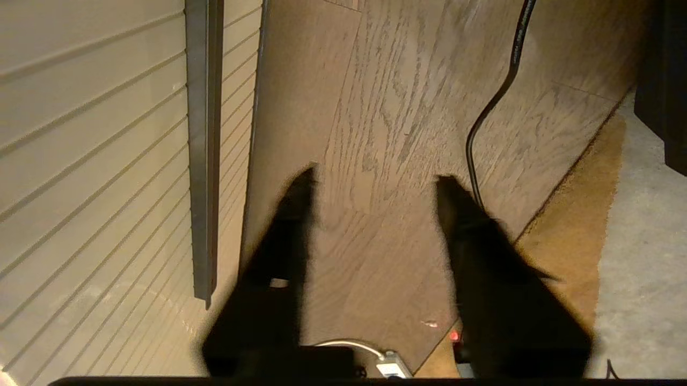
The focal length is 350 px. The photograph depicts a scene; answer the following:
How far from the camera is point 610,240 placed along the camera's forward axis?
59.8 centimetres

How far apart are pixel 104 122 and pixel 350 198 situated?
45.9cm

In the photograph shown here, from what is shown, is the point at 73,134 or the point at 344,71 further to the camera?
the point at 344,71

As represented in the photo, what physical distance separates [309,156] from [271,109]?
0.098 metres

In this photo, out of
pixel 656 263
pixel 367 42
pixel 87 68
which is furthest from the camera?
pixel 656 263

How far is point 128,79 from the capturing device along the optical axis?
0.615 ft

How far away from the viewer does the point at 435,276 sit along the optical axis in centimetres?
71.7

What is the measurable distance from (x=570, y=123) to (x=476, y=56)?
0.171 meters

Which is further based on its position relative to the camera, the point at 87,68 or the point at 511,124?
the point at 511,124

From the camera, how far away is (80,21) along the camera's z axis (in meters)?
0.146

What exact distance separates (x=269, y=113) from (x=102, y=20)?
36.8 centimetres

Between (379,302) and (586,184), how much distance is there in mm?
471

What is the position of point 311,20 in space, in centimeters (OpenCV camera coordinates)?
(-4.4, -22.5, 43.9)

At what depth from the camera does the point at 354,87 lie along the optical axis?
1.608 feet

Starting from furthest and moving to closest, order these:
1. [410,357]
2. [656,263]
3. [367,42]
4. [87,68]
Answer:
[410,357] > [656,263] > [367,42] > [87,68]

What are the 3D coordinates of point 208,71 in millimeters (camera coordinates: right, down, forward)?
(-98, -90, 246)

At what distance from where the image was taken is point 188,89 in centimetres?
25.1

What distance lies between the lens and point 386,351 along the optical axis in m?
0.923

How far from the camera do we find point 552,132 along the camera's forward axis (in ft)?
1.638

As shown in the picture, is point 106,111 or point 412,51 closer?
point 106,111

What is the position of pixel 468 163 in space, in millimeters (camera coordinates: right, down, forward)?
(191, -54, 546)

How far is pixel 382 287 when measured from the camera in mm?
761

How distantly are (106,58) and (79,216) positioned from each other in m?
0.082
